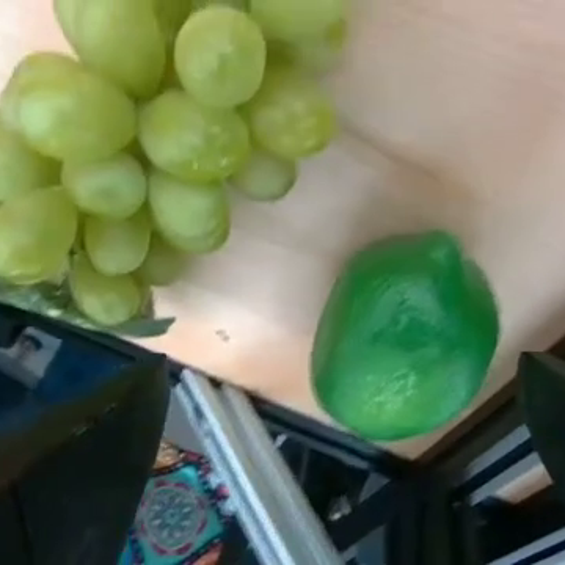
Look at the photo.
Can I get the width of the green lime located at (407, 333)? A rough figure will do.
~5 cm
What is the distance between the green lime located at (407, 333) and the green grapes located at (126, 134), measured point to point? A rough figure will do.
~8 cm
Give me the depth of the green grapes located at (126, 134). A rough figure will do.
~10 cm
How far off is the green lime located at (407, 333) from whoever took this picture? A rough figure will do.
~13 cm
